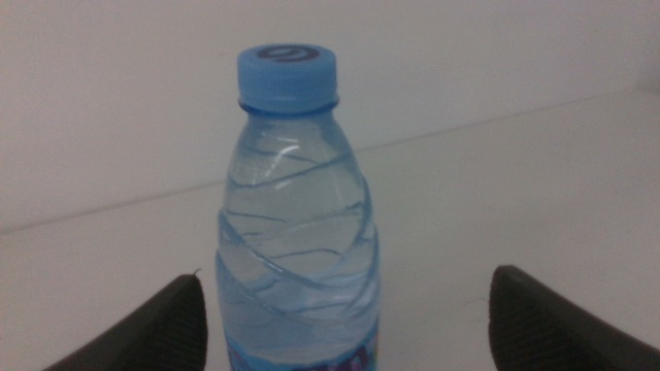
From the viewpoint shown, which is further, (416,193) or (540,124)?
(540,124)

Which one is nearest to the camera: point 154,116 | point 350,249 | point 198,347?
point 198,347

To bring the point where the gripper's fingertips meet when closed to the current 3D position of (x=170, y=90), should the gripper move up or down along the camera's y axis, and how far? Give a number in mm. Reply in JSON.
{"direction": "up", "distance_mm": 103}

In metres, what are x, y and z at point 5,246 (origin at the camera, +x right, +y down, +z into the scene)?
(-0.236, 0.042, 0.334)

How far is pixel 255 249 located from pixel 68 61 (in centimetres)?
18.0

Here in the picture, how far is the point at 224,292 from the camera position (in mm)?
291

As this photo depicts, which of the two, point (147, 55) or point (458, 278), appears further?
point (147, 55)

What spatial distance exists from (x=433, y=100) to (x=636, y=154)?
0.647ft

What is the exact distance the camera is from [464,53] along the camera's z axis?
0.460 m

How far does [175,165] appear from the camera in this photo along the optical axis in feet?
1.273

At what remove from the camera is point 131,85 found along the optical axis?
343 mm

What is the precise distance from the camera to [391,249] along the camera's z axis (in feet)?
1.065

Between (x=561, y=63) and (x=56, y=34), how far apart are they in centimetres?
48.9

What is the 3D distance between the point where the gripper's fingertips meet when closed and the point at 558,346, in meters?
0.050

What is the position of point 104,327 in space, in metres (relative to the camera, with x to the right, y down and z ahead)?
(-0.132, 0.080, 0.269)

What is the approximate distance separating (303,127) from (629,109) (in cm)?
38.8

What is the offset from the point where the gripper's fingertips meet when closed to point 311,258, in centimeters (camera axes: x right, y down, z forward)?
(-2.0, 2.0, 20.0)

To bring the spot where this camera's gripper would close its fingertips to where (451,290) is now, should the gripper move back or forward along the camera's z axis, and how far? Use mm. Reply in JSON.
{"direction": "forward", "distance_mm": 171}

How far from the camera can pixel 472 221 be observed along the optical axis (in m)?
0.354

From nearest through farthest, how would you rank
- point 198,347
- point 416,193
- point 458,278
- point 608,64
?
point 198,347, point 458,278, point 416,193, point 608,64

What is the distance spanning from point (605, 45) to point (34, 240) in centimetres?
60.5

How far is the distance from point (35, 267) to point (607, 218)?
0.410m

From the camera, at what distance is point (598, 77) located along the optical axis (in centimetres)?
56.6

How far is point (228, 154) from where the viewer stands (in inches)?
15.89

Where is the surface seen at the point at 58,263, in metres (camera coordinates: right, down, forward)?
(-0.188, 0.051, 0.318)

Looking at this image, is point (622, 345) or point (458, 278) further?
point (458, 278)

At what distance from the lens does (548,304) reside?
0.307 feet
